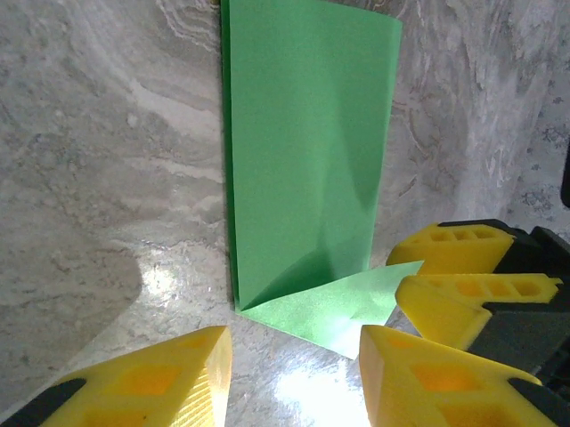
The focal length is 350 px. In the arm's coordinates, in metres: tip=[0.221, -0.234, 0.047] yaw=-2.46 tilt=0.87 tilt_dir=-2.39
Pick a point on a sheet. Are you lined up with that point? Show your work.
Sheet: at (303, 160)
Where the gripper would land if lowered straight down: (209, 293)
Gap right in the image ~ 0.045 m
Gap up in the image ~ 0.036 m
Image right, in the arm's axes = (cos(yaw), sin(yaw)) = (cos(-2.46), sin(-2.46)) = (-0.777, -0.630)
Image up, in the arm's axes = (-sin(yaw), cos(yaw)) = (0.630, -0.777)
Move = gap right * image right + gap up * image up = 0.045 * (-0.777, -0.630) + 0.036 * (0.630, -0.777) = (-0.012, -0.056) m
Goal = tip + move = (0.221, -0.234) + (-0.012, -0.056) = (0.209, -0.290) m
Distance to move = sqrt((-0.012)**2 + (-0.056)**2) = 0.057 m
Lined up (within 0.02 m)? 0.057 >= 0.02, so no
